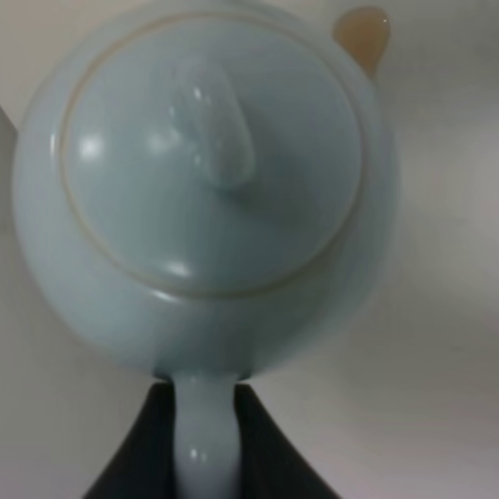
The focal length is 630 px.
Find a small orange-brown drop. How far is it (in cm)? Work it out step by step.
Position in the image: (362, 31)
Edge pixels: (349, 53), (388, 17)
Apparent size = √((388 - 349)² + (53 - 17)²) = 53 px
Real size ≈ 1.4 cm
Depth = focal length · real size / apparent size = 630 · 1.4 / 53 = 16.6 cm
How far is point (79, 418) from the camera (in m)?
0.312
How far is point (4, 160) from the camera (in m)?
0.321
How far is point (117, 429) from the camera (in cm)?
31.8
